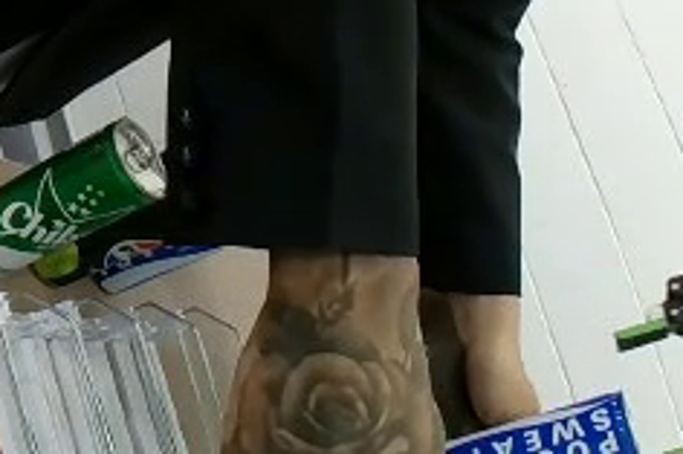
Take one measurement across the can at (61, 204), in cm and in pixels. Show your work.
Physical span ≈ 4.7 cm
Edge pixels: (40, 166), (79, 237)
Apparent span = √((79 − 40)² + (237 − 166)²) = 81 px
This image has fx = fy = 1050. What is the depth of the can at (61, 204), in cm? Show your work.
Distance from the camera = focal length × physical span ÷ apparent span = 1050 × 4.7 ÷ 81 = 60.9 cm
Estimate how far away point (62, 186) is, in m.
0.592
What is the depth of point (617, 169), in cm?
204.0
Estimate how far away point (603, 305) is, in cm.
203.6
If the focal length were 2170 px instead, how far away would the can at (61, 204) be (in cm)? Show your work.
Distance from the camera = focal length × physical span ÷ apparent span = 2170 × 4.7 ÷ 81 = 125.9 cm
